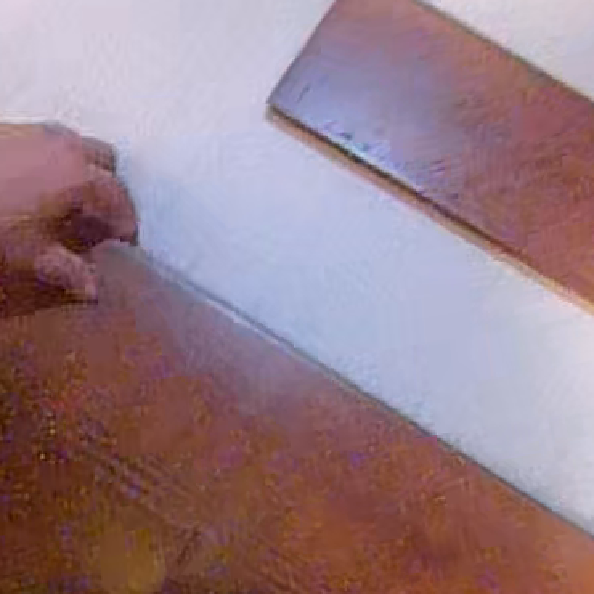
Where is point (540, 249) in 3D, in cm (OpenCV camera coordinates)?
(16.7, -3.3, 63.0)

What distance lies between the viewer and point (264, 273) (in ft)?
2.135

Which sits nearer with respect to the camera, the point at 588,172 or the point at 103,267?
the point at 103,267

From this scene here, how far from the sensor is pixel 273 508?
0.580 metres

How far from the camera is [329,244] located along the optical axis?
64.7cm

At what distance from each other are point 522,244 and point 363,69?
163 mm

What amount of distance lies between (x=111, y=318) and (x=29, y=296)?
0.165ft

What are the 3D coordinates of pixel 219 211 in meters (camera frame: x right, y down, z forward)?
(-0.055, -0.061, 0.653)

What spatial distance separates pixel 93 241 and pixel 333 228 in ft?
0.562

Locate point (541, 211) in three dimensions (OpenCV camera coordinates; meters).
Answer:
(0.167, -0.059, 0.626)

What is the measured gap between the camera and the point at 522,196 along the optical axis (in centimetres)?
62.6

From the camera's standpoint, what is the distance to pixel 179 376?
1.924ft

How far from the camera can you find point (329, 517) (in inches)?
22.76

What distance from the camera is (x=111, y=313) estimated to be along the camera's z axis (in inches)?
22.64

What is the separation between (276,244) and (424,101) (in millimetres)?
141

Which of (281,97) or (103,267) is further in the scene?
(281,97)

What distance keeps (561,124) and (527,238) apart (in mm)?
80

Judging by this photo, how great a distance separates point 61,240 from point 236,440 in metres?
0.165

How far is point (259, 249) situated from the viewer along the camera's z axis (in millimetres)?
651

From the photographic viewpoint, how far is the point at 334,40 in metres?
0.645

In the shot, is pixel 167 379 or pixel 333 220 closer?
pixel 167 379
